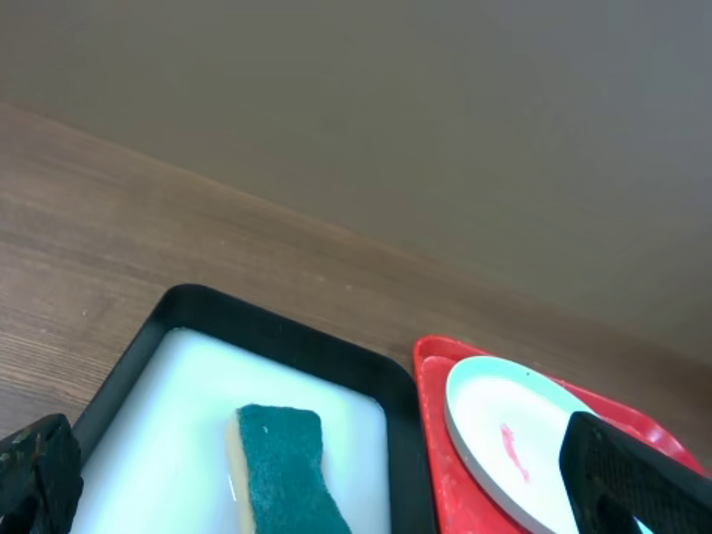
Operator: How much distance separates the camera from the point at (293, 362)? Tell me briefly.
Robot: The point at (293, 362) lies at roughly 35.2 centimeters from the camera.
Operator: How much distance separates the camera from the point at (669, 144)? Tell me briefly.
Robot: The point at (669, 144) lies at roughly 60.5 centimeters from the camera.
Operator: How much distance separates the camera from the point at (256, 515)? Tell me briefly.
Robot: The point at (256, 515) lies at roughly 17.1 centimeters from the camera.
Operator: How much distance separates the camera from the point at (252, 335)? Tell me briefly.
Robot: The point at (252, 335) lies at roughly 34.2 centimeters from the camera.
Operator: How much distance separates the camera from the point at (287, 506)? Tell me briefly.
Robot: The point at (287, 506) lies at roughly 18.1 centimeters from the camera.
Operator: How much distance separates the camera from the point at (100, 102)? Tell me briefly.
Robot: The point at (100, 102) lies at roughly 54.3 centimeters from the camera.
